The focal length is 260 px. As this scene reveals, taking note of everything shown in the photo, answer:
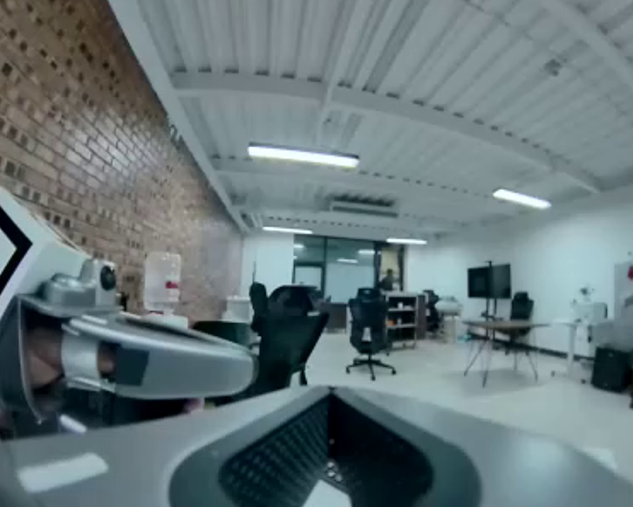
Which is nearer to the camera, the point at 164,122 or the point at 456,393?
the point at 164,122

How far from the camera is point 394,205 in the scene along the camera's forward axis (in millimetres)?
5125

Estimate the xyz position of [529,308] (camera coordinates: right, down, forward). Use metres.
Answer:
(3.881, 0.973, 3.782)

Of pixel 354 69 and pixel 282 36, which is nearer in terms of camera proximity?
pixel 282 36

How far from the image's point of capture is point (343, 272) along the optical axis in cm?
521.3

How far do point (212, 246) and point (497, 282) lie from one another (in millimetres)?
5353

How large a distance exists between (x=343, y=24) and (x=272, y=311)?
195.3 centimetres

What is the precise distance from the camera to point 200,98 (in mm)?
2350

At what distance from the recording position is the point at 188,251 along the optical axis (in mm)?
2819

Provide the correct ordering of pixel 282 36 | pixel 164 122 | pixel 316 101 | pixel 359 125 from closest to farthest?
pixel 282 36 < pixel 164 122 < pixel 316 101 < pixel 359 125

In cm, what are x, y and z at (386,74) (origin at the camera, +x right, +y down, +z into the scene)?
(58.9, -156.5, 194.7)

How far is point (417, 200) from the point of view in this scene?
15.690 feet

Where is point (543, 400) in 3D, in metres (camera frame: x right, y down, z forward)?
(2.363, 1.528, 1.894)

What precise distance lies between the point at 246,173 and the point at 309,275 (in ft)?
7.804

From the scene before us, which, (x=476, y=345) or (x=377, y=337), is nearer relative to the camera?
(x=377, y=337)

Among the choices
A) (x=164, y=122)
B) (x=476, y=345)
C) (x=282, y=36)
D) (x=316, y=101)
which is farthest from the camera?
(x=476, y=345)

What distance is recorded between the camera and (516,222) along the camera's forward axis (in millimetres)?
4430

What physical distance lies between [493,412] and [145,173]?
362.6 centimetres

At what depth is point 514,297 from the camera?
13.609ft

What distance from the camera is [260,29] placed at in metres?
1.592

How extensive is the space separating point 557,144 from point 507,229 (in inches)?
105.88

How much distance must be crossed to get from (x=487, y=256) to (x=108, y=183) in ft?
20.862

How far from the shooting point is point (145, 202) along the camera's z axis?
1.791m
